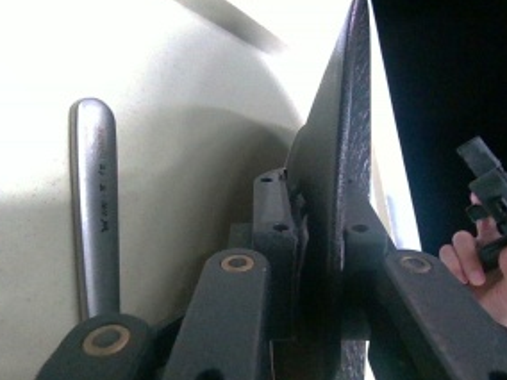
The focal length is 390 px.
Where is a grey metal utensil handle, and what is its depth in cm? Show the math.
Position in the image: (91, 116)
Edge pixels: (74, 209), (117, 207)
Size in pixels = √((117 − 74)² + (209 − 207)²) = 43 px
Physical size ≈ 1.1 cm
Depth = focal length × physical size ÷ size in pixels = 390 × 1.1 ÷ 43 = 10.0 cm
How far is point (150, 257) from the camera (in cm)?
12.0
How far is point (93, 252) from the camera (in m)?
0.10
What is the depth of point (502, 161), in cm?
108.0
